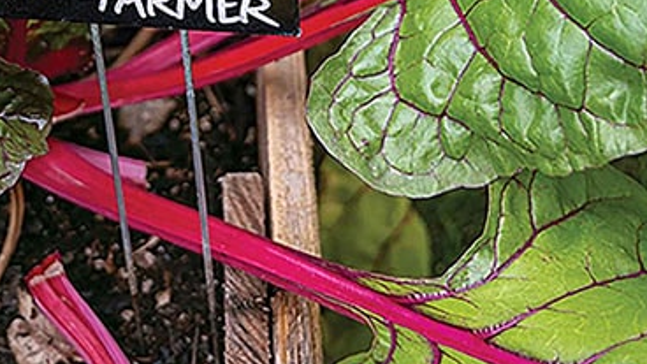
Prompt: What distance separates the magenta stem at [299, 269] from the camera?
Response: It's 99.8 cm away.

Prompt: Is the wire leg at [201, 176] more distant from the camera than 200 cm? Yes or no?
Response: no

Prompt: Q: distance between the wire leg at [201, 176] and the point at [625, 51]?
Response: Roughly 16.8 cm in a straight line.

